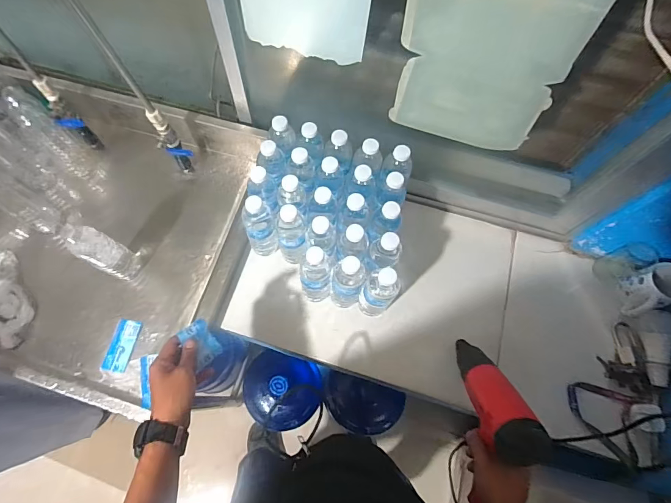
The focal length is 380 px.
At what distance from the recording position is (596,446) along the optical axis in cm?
79.4

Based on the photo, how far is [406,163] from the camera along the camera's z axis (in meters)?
0.763

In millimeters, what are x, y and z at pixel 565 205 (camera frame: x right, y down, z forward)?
(502, -102, 874)

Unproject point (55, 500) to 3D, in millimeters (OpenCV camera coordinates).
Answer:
(-1230, 1093, 1584)

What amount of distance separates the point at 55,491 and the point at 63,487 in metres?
0.033

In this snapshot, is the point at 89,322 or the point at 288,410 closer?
the point at 89,322

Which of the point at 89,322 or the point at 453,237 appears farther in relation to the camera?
the point at 453,237

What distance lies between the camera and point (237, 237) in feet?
2.769

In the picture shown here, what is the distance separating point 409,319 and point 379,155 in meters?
0.354

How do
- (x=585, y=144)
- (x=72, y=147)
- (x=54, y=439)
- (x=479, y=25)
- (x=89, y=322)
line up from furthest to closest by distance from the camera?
(x=54, y=439)
(x=585, y=144)
(x=72, y=147)
(x=89, y=322)
(x=479, y=25)

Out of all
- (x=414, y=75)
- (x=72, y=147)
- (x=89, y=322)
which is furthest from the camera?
(x=72, y=147)

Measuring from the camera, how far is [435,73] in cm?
61.7

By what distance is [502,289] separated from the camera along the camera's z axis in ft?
2.942

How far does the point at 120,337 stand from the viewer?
2.486ft

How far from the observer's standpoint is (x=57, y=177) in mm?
893

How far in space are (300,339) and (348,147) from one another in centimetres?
41.6

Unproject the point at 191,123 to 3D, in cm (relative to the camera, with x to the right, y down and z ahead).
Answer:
(-32.9, -29.1, 84.1)

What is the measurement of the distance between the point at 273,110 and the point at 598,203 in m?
0.692

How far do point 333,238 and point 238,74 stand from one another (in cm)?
36.5

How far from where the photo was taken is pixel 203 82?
33.58 inches

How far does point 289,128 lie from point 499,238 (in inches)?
22.20

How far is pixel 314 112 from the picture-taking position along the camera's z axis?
31.10 inches

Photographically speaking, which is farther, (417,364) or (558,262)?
(558,262)
